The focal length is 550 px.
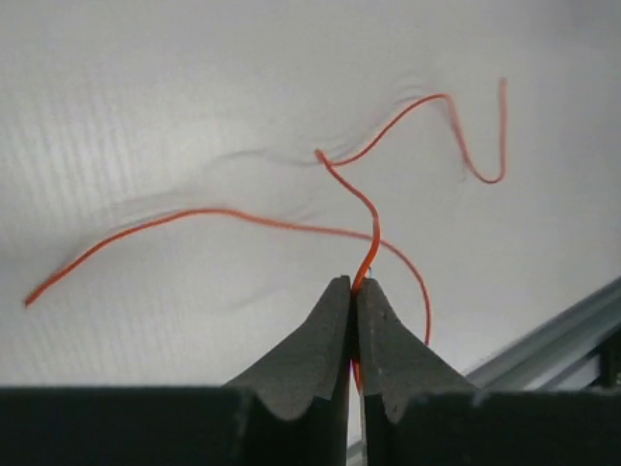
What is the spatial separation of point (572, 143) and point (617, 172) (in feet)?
0.248

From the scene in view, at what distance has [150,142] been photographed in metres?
0.238

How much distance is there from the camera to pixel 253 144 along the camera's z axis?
264 millimetres

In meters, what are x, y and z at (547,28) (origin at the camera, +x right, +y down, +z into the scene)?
(0.167, -0.146, 0.375)

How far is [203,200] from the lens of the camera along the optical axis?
254 millimetres

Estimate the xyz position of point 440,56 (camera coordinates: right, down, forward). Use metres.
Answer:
(0.077, -0.106, 0.322)

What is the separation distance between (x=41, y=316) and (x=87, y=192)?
0.053m

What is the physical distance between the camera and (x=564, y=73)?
39.1 cm

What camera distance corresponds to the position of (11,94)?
210 mm

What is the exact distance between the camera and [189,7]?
0.790 feet

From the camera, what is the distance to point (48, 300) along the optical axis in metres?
0.225

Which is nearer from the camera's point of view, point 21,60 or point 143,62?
point 21,60

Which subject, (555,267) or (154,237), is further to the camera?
(555,267)

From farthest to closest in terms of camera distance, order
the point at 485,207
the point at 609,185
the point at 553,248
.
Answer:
the point at 609,185, the point at 553,248, the point at 485,207

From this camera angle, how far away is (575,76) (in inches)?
15.70

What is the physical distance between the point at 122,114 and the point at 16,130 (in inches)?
1.55

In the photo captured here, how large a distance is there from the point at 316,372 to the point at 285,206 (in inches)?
7.83

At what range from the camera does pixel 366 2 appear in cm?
29.0

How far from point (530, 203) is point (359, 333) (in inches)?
12.70

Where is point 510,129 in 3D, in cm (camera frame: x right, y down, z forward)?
(13.6, -7.1, 36.4)

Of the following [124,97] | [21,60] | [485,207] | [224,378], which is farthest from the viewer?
[485,207]

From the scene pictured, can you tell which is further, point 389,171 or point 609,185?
point 609,185

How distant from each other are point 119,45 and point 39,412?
22.2cm
